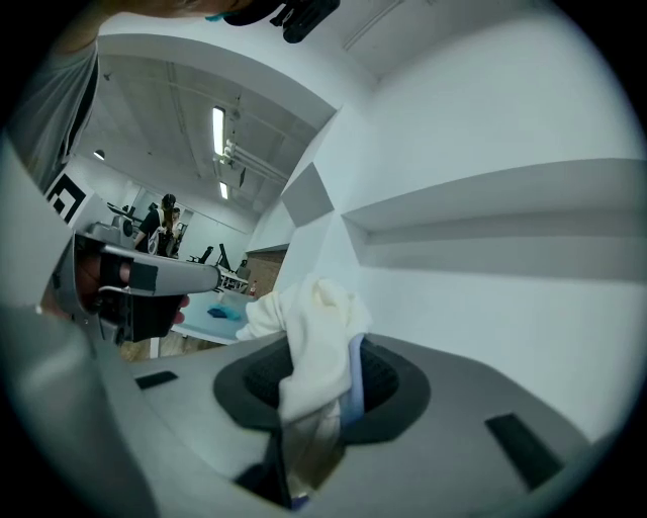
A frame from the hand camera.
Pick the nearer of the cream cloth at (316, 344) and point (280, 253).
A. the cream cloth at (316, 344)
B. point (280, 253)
A.
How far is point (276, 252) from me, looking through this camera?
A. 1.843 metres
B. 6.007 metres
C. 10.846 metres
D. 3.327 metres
A.
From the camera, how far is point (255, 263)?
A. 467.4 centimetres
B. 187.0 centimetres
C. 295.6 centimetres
C.
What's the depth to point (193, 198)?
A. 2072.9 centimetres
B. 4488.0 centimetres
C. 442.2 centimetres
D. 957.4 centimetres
C.
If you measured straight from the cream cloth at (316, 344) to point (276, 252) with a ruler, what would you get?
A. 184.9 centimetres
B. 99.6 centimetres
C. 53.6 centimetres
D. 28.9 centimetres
A.
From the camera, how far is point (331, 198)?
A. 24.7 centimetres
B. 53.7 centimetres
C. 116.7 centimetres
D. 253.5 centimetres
B.
